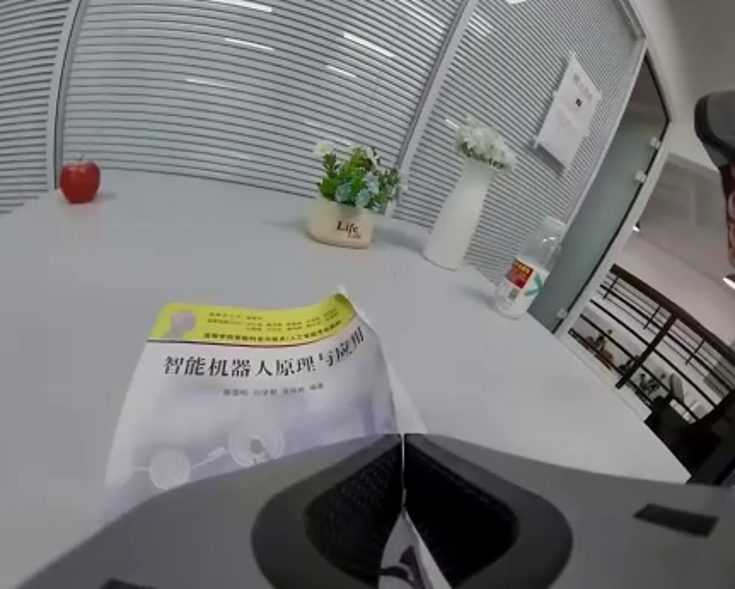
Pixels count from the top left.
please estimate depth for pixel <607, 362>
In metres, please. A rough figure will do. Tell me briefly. Roughly 1.75 metres.
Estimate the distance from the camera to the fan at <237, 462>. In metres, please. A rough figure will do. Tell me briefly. I can't tell, because I don't see any fan.
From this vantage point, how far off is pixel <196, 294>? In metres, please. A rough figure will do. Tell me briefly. It's about 0.24 metres away.
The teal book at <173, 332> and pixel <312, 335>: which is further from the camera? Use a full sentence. I don't see the teal book anywhere in the frame.
